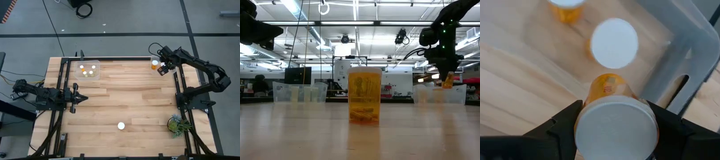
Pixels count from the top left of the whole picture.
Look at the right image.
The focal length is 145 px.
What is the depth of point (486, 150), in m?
0.035
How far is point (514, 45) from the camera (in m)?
0.176
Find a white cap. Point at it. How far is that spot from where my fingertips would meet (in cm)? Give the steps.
Where the fingertips would meet: pixel (614, 105), depth ≈ 10.9 cm
White cap: pixel (615, 129), depth ≈ 7.2 cm
Ahead = object depth - fingertip depth = 7.2 - 10.9 = -3.7 cm
Right of the fingertips ≈ -0.3 cm
Down from the fingertips ≈ 0.6 cm
Total distance = sqrt(ahead^2 + right^2 + down^2) = sqrt((-3.7)^2 + (-0.3)^2 + 0.6^2) = 3.8 cm
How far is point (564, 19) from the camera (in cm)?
17.9
